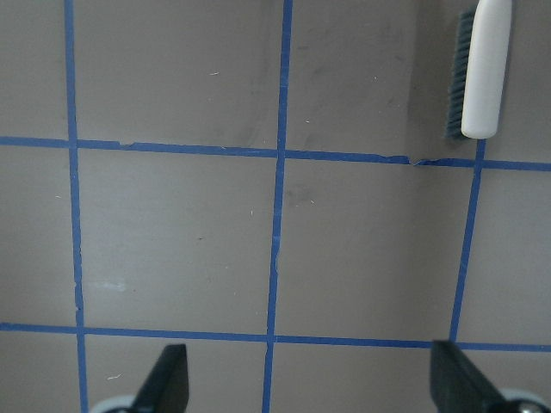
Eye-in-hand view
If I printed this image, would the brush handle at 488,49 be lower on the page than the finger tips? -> No
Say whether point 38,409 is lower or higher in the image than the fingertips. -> Lower
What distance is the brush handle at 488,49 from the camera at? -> Around 0.399 meters
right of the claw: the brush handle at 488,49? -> Yes
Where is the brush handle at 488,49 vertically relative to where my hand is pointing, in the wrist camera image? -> 0.191 meters up
